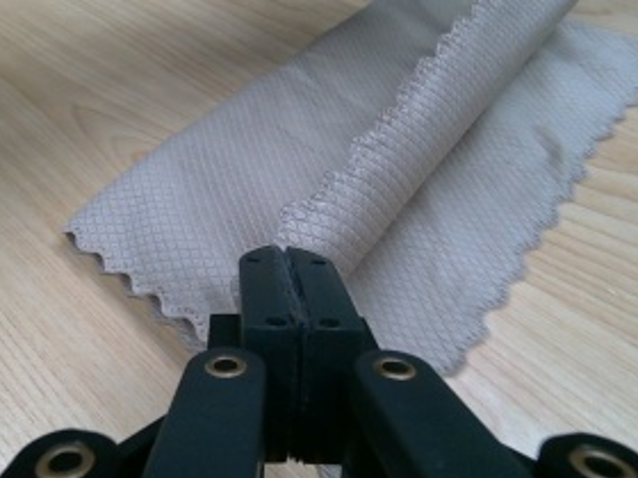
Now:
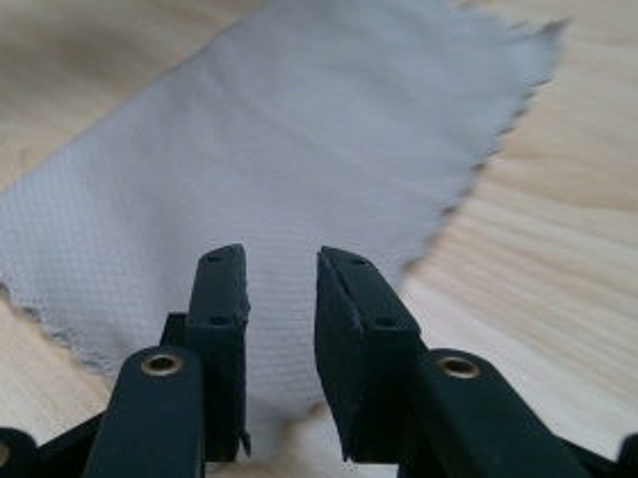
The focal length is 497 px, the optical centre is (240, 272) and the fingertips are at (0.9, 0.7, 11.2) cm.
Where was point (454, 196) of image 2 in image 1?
[553, 202]
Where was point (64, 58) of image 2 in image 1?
[169, 63]
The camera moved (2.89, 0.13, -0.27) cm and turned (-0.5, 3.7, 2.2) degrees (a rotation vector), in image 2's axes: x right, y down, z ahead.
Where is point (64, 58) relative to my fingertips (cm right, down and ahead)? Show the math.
Same point in image 1: (169, 63)
Lens distortion: small
Corrected for the turn = (169, 63) rotated by (0.5, -3.7, -2.2) degrees = (127, 59)
Shift in x = 127 − 64 = 63 px
Pixels from centre = 127 − 240 = -113 px
Depth = (focal length × move right − pixels from centre × move ahead) / shift = (497 × 2.89 − (-113) × (-0.27)) / 63 = (1436.33 − 30.51) / 63 = 1405.82 / 63 = 22.3 cm
Right of the camera ≈ -8.0 cm
Down from the camera ≈ -9.8 cm
From the fingertips = (right, down, depth) − fingertips = (-8.0, -9.8, 22.3) − (0.9, 0.7, 11.2) = (-8.9, -10.5, 11.1) cm
Between the fingers? no
